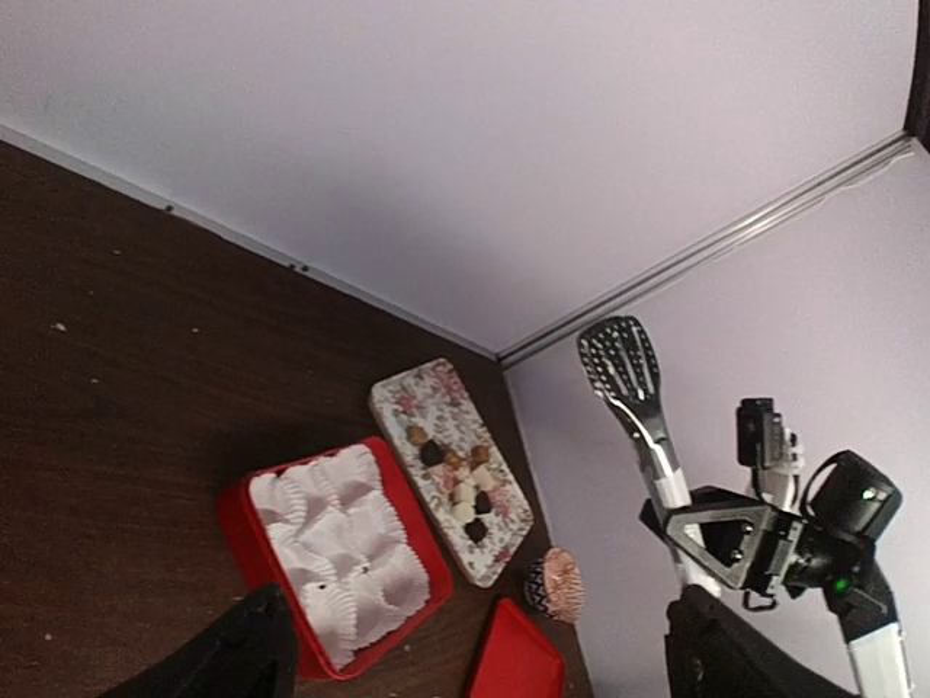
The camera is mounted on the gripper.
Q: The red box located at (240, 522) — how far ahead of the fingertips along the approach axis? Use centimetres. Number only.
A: 19.3
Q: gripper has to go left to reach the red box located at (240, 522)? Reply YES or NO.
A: YES
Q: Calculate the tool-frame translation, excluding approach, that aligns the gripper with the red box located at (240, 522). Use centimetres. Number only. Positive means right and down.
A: (-18.9, 16.6)
